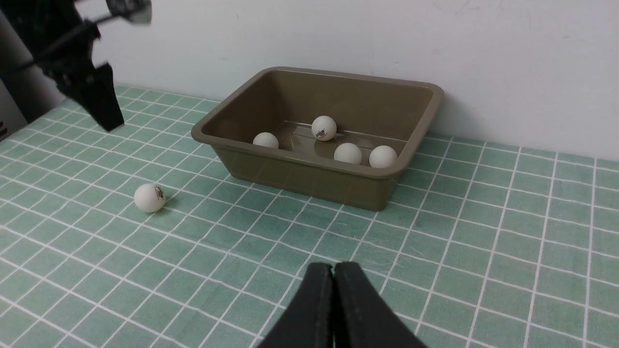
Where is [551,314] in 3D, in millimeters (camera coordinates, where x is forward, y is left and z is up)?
(438, -231, -132)

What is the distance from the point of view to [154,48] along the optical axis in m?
0.879

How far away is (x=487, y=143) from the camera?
0.675 meters

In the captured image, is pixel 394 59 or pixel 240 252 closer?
pixel 240 252

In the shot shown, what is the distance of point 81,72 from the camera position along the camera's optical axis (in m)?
0.442

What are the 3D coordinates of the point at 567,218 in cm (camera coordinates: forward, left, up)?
(53.7, -30.2, -4.5)

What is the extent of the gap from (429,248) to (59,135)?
2.350 feet

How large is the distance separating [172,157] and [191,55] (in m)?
0.233

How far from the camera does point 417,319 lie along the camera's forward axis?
44.8 cm

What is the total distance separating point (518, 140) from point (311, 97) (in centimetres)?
32.9

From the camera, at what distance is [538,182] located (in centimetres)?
59.4

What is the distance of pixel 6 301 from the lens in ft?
1.714

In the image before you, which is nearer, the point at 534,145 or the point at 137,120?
the point at 534,145

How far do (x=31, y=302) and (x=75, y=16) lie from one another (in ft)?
1.093

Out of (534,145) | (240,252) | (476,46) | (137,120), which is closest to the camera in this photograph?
(240,252)

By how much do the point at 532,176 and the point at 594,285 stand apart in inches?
7.31

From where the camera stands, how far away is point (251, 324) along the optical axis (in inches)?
18.26

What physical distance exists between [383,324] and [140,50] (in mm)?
948

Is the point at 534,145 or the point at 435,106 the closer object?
the point at 435,106

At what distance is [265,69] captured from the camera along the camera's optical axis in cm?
74.6

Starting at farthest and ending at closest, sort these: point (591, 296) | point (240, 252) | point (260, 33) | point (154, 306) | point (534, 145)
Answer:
point (260, 33), point (534, 145), point (240, 252), point (154, 306), point (591, 296)

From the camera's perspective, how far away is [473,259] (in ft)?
1.646

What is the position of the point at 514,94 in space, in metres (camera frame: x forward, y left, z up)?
(0.619, -0.274, 0.122)
